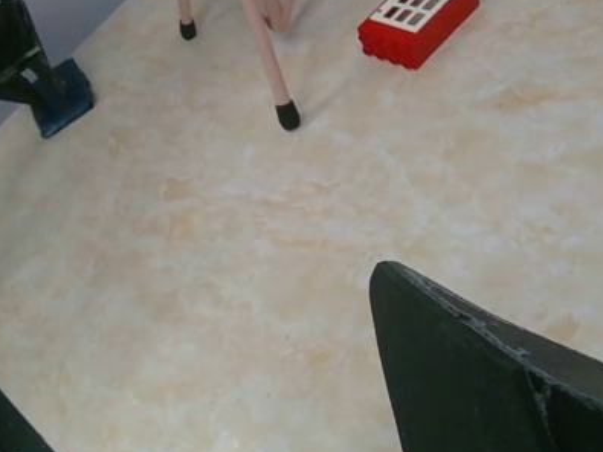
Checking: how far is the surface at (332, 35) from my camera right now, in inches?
27.3 in
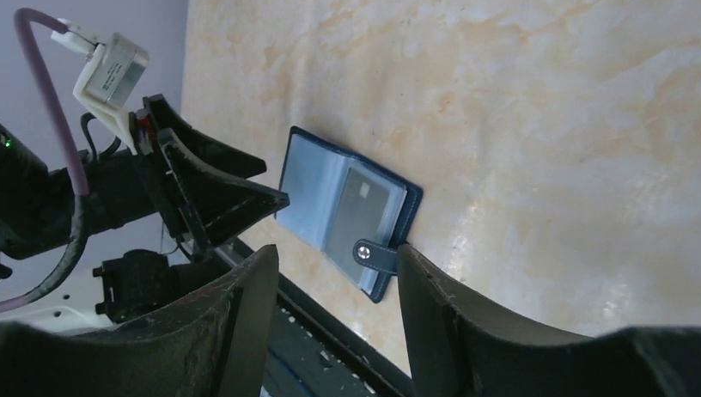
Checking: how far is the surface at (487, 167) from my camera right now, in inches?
9.3 in
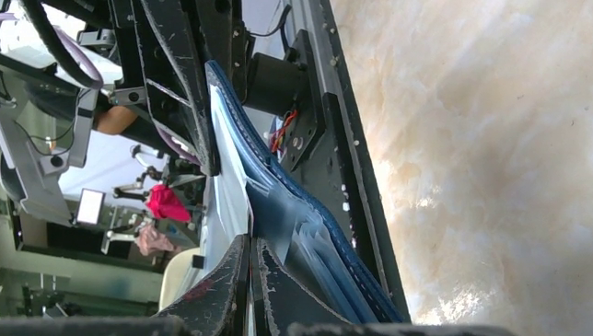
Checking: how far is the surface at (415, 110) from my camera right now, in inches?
10.4 in
